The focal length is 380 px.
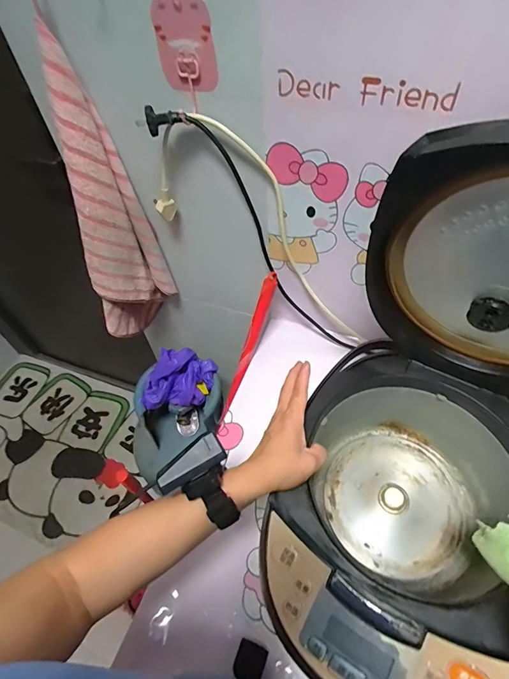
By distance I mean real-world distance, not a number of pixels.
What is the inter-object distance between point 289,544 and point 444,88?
46.7 centimetres

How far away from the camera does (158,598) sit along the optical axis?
0.47 m

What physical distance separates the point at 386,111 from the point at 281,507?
431 mm

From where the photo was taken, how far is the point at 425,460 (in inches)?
19.99

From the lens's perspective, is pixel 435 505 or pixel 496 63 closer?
pixel 496 63

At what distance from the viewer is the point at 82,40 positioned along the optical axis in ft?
1.57

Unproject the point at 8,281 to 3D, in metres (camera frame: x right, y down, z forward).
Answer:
(-0.748, -0.178, 1.150)

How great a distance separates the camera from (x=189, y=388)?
78.4cm

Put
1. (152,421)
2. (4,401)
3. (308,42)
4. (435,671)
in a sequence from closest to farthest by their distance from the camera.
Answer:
1. (435,671)
2. (308,42)
3. (152,421)
4. (4,401)

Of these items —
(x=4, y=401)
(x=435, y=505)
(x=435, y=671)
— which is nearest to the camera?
(x=435, y=671)

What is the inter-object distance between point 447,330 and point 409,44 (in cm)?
29.3

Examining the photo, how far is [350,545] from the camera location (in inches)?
17.72

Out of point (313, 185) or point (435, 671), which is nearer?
point (435, 671)

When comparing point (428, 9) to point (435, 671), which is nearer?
point (435, 671)

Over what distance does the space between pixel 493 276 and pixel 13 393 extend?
167.5 centimetres

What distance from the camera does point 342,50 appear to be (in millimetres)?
387

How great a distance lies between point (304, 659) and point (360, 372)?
293 millimetres

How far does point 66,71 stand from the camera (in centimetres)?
48.2

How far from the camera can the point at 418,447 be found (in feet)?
1.73

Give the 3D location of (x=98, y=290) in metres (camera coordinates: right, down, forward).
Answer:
(-0.263, -0.084, 0.639)

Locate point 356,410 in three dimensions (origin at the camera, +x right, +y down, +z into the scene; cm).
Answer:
(13.4, 9.3, 49.9)

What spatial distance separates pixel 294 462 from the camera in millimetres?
380

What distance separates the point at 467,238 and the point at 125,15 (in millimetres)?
517
